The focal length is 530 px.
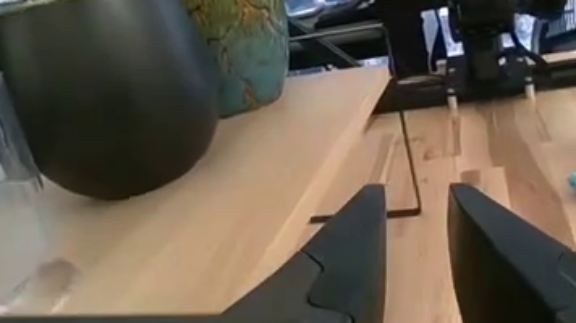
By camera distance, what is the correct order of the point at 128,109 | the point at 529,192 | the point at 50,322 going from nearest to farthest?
1. the point at 50,322
2. the point at 128,109
3. the point at 529,192

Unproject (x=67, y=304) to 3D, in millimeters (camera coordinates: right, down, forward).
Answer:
(-80, 52, 215)

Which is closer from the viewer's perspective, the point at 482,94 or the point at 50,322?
the point at 50,322

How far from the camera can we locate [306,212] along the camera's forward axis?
0.241m

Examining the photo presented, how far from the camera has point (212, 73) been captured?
1.018 ft

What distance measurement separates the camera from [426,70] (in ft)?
3.419

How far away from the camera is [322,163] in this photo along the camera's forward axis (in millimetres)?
272

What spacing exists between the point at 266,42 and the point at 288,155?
4.38 inches

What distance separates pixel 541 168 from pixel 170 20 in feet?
1.272

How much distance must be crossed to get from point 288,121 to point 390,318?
6.10 inches

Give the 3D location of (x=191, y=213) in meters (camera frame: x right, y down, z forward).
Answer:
(-0.043, 0.024, 0.258)

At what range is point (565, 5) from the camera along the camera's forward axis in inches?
20.74

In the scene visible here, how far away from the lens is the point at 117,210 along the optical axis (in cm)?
28.6

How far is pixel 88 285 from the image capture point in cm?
22.2

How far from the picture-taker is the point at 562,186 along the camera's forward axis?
1.491ft

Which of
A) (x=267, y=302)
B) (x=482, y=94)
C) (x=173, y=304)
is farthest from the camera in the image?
(x=482, y=94)

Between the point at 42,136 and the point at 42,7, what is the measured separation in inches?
2.33

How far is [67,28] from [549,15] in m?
0.492

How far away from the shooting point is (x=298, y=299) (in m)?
0.063

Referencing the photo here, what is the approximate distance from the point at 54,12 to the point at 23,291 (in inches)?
4.56

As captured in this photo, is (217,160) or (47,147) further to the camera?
(217,160)

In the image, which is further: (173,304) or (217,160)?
(217,160)

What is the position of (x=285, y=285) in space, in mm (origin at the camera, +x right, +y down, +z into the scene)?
(0, 15, 67)
